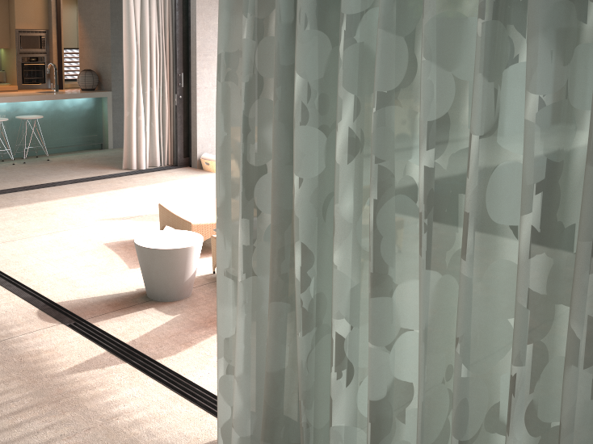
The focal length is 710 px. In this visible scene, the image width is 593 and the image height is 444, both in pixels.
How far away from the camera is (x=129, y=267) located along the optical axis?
18.3ft

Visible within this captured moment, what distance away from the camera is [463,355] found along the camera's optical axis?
6.56 ft

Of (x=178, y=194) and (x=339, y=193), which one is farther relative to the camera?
(x=178, y=194)

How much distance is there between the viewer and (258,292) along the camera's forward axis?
2648 millimetres

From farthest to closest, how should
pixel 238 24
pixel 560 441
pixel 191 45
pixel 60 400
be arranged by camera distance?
pixel 191 45, pixel 60 400, pixel 238 24, pixel 560 441

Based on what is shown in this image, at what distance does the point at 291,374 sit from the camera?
262 cm

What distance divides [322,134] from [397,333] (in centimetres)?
65

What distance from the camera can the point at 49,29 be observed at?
1197cm

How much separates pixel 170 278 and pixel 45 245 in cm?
184

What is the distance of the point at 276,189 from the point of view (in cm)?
241

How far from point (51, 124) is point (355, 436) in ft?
29.9

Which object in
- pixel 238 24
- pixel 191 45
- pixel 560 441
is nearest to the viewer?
pixel 560 441

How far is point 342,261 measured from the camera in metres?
2.28

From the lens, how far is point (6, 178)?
8696 millimetres

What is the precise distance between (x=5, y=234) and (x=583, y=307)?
5.72 metres

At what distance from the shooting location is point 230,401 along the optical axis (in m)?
2.83

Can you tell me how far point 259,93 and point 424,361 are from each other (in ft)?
3.51

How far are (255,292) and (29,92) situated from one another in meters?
9.05

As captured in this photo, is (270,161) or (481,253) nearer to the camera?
(481,253)

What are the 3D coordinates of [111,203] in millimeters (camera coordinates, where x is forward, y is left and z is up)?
(7599, 1969, 192)

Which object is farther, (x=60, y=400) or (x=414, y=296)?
(x=60, y=400)

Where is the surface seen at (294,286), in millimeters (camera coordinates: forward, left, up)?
(2508, 8, -221)

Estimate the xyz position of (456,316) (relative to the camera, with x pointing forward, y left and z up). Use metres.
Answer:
(2.15, -0.47, -0.27)
